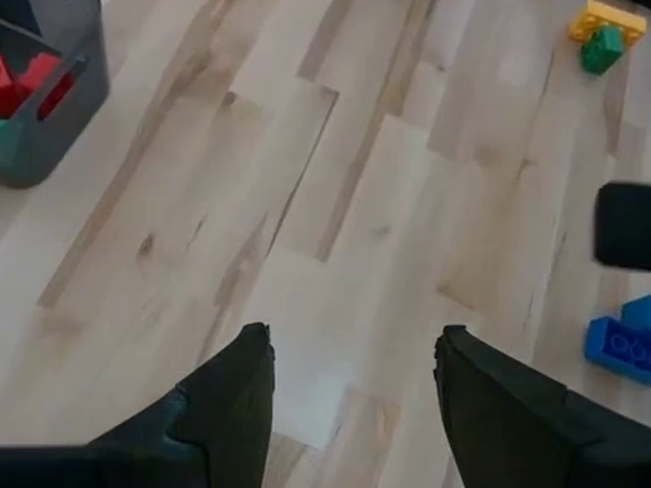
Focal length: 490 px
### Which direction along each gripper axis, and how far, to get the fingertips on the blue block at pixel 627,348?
Right 233mm, then down 138mm, then forward 236mm

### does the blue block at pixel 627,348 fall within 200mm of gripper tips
No

